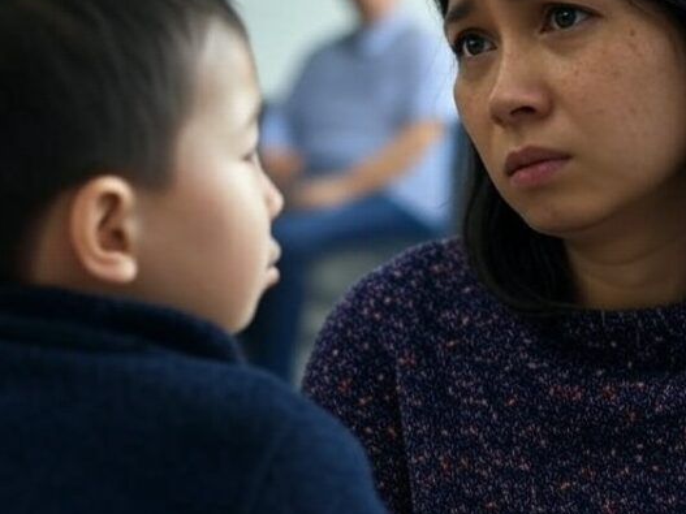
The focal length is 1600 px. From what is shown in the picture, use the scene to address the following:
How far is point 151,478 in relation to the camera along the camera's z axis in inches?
26.1

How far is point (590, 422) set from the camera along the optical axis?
1073 millimetres

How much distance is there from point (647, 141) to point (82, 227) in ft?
1.61

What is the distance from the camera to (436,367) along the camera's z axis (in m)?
1.15

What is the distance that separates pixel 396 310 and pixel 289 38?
4749 mm

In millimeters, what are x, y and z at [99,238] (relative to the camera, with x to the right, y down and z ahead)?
(-110, -8, 721)

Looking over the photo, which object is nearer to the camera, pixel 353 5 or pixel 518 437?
pixel 518 437

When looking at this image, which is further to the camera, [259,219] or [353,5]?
[353,5]

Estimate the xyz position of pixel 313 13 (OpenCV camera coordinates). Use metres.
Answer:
(-0.11, -0.89, 5.87)

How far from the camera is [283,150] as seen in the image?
15.6ft

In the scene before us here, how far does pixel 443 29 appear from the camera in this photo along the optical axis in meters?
1.18

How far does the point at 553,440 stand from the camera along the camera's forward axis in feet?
3.55

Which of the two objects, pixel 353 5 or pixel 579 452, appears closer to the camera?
pixel 579 452

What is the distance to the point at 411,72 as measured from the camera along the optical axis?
457cm

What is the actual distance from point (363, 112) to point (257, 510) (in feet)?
13.2

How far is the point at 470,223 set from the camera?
1215 mm

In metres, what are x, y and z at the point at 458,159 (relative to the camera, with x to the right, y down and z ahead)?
(0.25, -0.21, 3.46)

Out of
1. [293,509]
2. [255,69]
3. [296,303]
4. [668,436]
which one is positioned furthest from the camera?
[296,303]

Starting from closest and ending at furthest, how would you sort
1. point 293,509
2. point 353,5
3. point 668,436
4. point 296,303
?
point 293,509 → point 668,436 → point 296,303 → point 353,5

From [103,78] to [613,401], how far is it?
1.62ft

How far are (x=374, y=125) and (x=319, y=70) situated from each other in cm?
25

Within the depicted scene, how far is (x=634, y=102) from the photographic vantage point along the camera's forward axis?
3.51 feet

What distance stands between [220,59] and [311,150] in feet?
13.0
